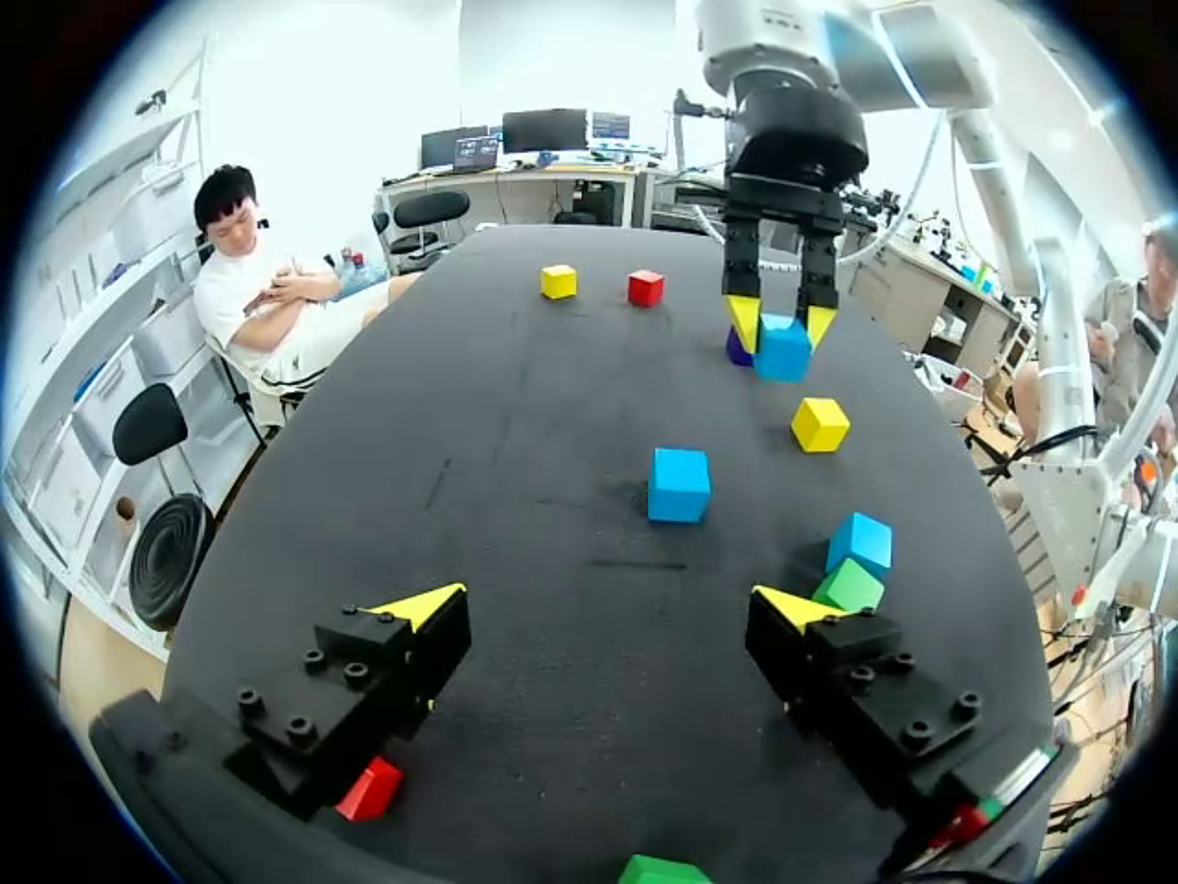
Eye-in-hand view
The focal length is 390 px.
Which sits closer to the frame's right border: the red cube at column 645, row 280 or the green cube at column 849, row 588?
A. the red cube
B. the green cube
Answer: B.
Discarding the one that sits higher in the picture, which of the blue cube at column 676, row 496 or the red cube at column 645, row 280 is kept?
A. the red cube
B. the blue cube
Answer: B.
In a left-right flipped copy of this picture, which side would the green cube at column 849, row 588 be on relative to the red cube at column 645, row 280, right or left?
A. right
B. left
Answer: B.
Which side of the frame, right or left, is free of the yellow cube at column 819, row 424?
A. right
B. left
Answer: B.
